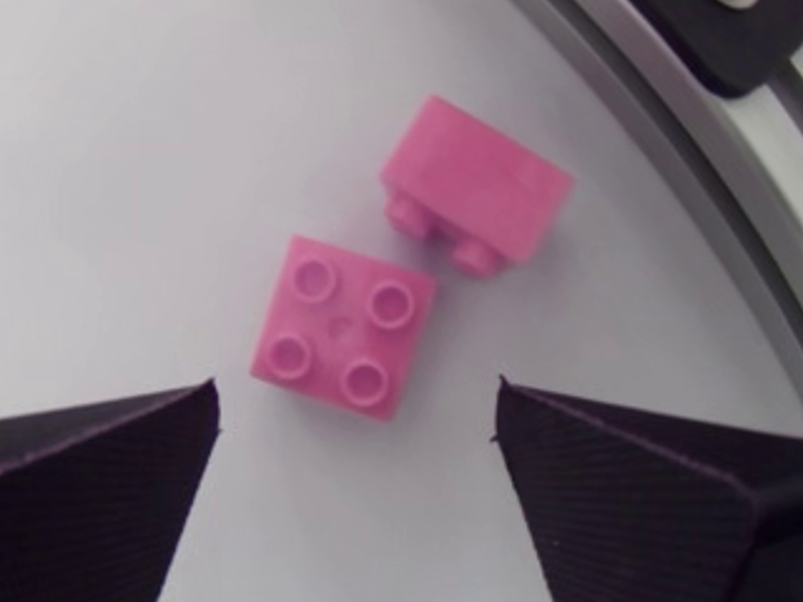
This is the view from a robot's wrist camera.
[request] Before I do anything, I need to know how wide the pink brick is. Round it. Say it as you would aloud.
[reply] Three centimetres
